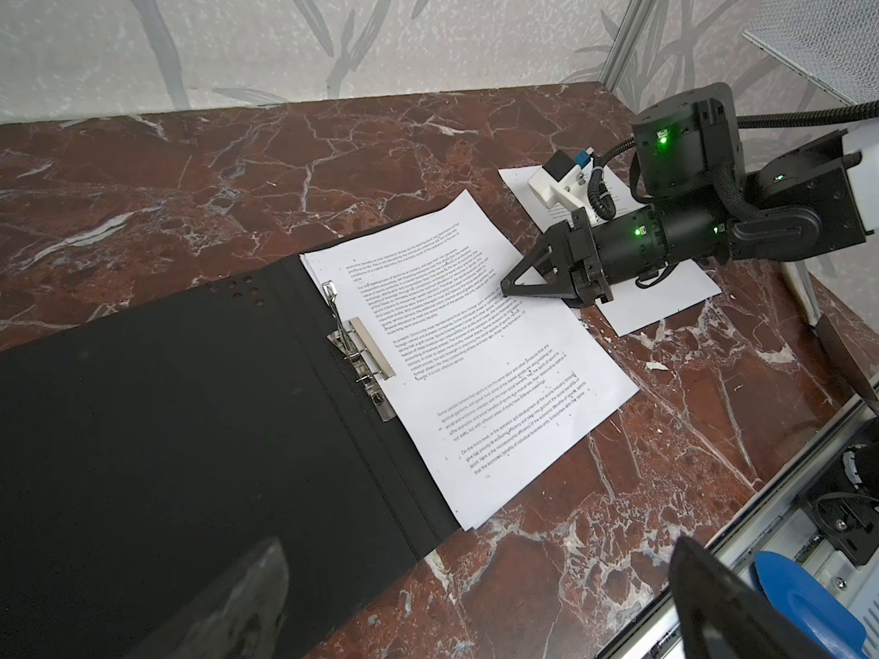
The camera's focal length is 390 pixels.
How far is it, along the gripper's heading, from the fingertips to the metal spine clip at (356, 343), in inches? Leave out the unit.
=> 10.8
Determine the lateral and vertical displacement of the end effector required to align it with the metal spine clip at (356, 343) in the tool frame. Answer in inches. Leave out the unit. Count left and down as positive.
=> (+4.4, +3.4)
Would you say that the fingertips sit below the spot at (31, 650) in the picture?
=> no
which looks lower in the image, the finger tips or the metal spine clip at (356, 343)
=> the finger tips
